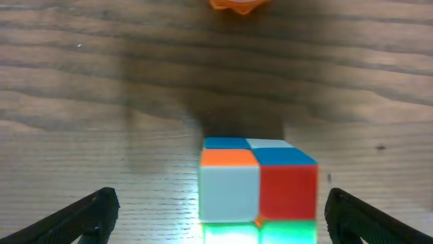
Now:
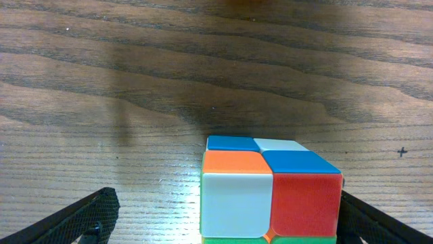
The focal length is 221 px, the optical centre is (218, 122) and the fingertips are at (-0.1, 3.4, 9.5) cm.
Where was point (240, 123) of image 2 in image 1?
[235, 125]
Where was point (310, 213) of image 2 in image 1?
[292, 198]
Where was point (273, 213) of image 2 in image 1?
[261, 199]
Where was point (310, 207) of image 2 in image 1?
[292, 193]
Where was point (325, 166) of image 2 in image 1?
[305, 159]
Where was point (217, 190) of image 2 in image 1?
[212, 182]
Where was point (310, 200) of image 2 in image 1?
[291, 187]
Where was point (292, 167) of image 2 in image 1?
[277, 160]
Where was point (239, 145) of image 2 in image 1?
[233, 144]
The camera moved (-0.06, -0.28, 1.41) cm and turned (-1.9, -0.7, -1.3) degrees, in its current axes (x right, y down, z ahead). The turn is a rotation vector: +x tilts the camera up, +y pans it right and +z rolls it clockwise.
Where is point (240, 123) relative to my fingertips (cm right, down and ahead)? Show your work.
Same point in image 1: (235, 125)
Lens distortion: small
Corrected for the turn = (235, 125) rotated by (1.9, 0.7, 1.3) degrees = (238, 118)
Shift in y = 118 − 123 = -5 px, too small to triangulate
Depth by eye ≈ 12.4 cm
Right of the camera = (x − centre x) × depth ÷ focal length = (240 − 218) × 12.4 ÷ 221 = 1.2 cm
Down from the camera = (y − centre y) × depth ÷ focal length = (123 − 122) × 12.4 ÷ 221 = 0.1 cm
From the fingertips = (right, down, depth) − fingertips = (1.2, 0.1, 12.4) − (-0.1, 3.4, 9.5) = (1.3, -3.3, 2.9) cm
Between the fingers? no
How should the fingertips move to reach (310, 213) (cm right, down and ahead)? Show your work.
Same point in image 1: (292, 198)
Lens distortion: small
Corrected for the turn = (292, 198) rotated by (1.9, 0.7, 1.3) degrees = (293, 192)
Shift in y = 192 − 213 = -21 px
Pixels from centre = 192 − 122 = 70 px
Depth = (focal length × move down − pixels from centre × move ahead) ÷ shift = (221 × (-0.28) − 70 × 1.41) ÷ (-21) = (-61.88 − 98.7) ÷ (-21) = -160.58 ÷ (-21) = 7.6 cm
Right of the camera = (x − centre x) × depth ÷ focal length = (310 − 218) × 7.6 ÷ 221 = 3.2 cm
Down from the camera = (y − centre y) × depth ÷ focal length = (213 − 122) × 7.6 ÷ 221 = 3.1 cm
From the fingertips = (right, down, depth) − fingertips = (3.2, 3.1, 7.6) − (-0.1, 3.4, 9.5) = (3.3, -0.3, -1.9) cm
Between the fingers? maybe
